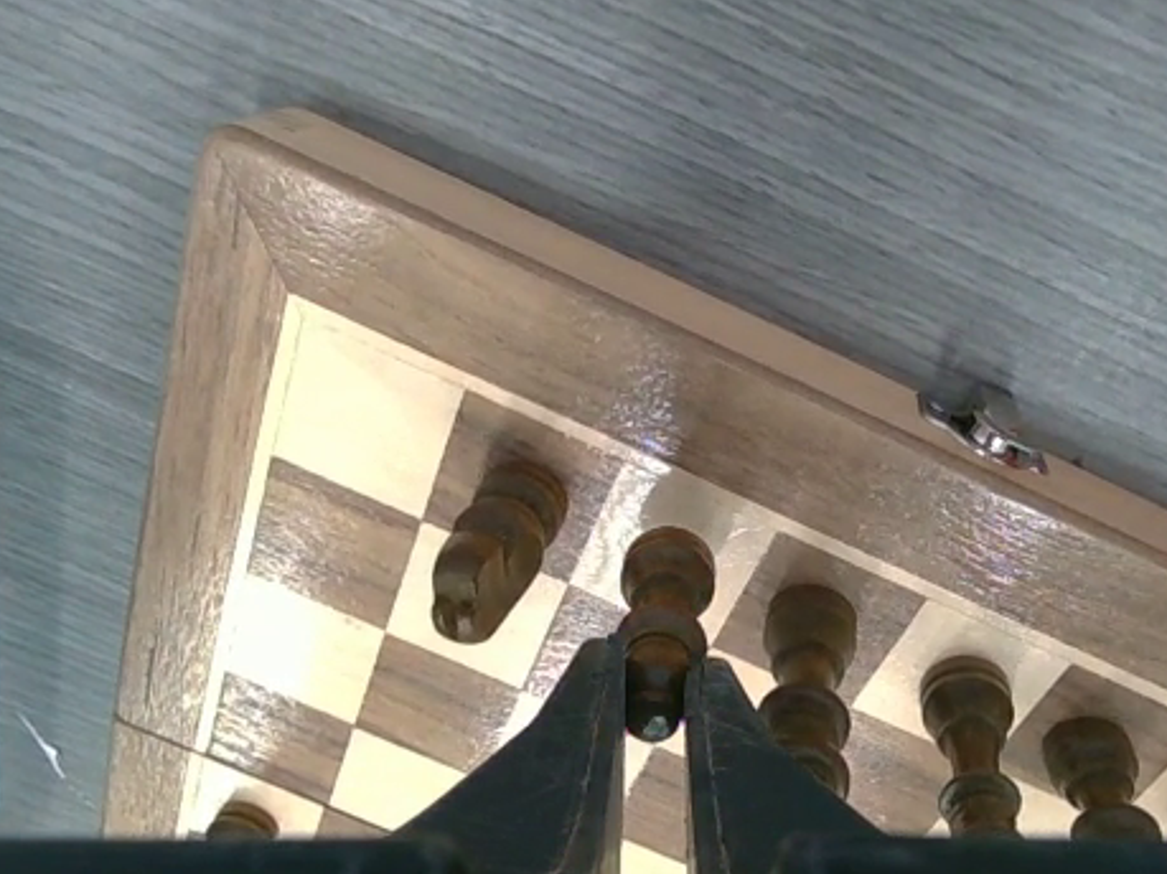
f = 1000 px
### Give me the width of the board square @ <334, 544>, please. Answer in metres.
0.029 m

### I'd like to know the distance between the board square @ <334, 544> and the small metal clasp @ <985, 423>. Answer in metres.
0.125 m

